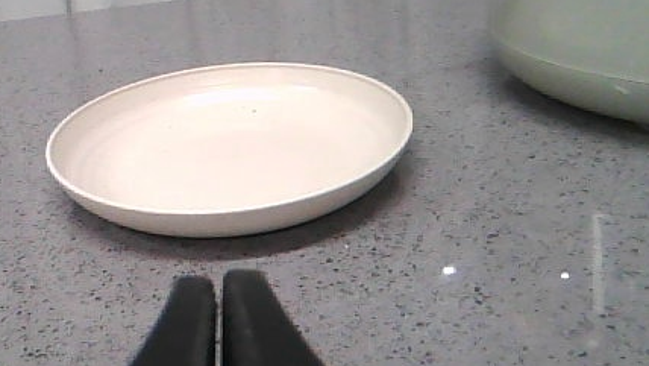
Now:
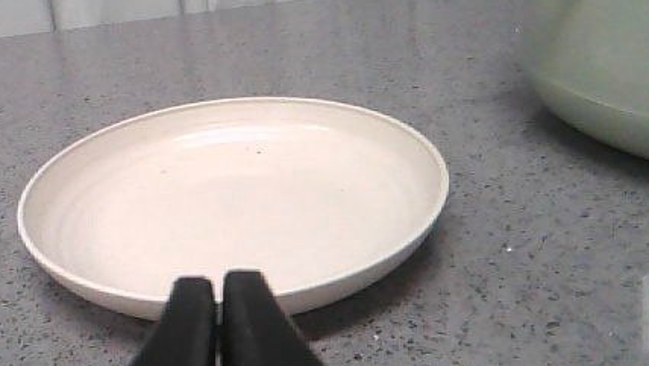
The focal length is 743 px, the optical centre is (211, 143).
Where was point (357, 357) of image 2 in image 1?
[329, 260]
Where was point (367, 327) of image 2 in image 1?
[339, 239]
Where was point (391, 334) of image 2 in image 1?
[359, 244]
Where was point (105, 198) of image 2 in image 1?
[119, 146]
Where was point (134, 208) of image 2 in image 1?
[144, 154]
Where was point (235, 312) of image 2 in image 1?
on the gripper
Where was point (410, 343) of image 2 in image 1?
[373, 250]
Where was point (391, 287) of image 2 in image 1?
[362, 211]
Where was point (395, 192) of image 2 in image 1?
[369, 138]
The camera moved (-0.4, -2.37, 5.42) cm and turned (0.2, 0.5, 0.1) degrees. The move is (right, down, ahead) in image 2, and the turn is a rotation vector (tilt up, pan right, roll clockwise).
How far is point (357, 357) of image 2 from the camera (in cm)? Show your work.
In image 1: (329, 260)
Lens distortion: small
Without the rotation = (329, 260) rotated by (-0.2, -0.5, -0.1) degrees = (323, 262)
Disparity in y = 262 − 357 = -95 px
Pixels from centre = 262 − 143 = 119 px
Depth = (focal length × move down − pixels from centre × move ahead) / disparity = (743 × (-2.37) − 119 × 5.42) / (-95) = (-1760.91 − 644.98) / (-95) = -2405.89 / (-95) = 25.3 cm
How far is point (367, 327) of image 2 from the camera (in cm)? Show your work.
In image 1: (339, 239)
Lens distortion: small
Without the rotation = (339, 239) rotated by (-0.2, -0.5, -0.1) degrees = (333, 241)
Disparity in y = 241 − 327 = -86 px
Pixels from centre = 241 − 143 = 98 px
Depth = (focal length × move down − pixels from centre × move ahead) / disparity = (743 × (-2.37) − 98 × 5.42) / (-86) = (-1760.91 − 531.16) / (-86) = -2292.07 / (-86) = 26.7 cm
